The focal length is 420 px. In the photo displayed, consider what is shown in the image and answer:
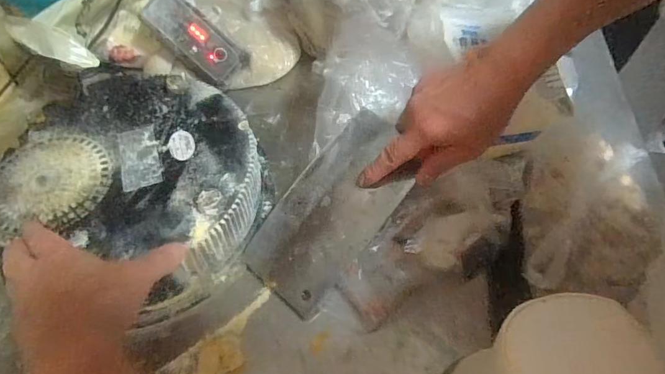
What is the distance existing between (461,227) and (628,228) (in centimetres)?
16.1

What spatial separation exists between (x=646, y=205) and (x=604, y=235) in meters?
0.074

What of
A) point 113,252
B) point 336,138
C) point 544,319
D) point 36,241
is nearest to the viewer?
point 544,319

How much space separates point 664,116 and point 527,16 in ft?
2.741

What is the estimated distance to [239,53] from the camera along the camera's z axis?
0.533 m

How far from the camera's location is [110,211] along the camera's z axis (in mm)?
363

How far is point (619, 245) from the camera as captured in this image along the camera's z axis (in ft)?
1.339

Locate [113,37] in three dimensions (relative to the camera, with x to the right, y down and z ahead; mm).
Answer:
(-286, -195, 534)

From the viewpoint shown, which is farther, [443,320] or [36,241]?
[443,320]

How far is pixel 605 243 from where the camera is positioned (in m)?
0.404

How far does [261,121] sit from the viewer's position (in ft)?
1.702

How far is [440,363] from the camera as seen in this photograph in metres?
0.365

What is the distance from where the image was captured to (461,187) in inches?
15.73

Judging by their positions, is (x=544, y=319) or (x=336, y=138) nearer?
(x=544, y=319)

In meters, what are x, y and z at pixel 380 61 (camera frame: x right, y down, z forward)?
(0.049, -0.129, 0.438)

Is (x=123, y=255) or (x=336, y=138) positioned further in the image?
(x=336, y=138)

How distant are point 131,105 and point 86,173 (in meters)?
0.092

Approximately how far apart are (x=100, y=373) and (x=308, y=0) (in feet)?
1.375

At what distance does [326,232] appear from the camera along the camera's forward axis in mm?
397

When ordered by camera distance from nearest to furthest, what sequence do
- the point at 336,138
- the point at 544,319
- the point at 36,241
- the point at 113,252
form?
the point at 544,319 → the point at 36,241 → the point at 113,252 → the point at 336,138

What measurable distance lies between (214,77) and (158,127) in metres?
0.136

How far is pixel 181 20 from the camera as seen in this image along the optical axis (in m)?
0.505

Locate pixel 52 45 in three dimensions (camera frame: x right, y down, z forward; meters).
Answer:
(-0.301, -0.153, 0.437)
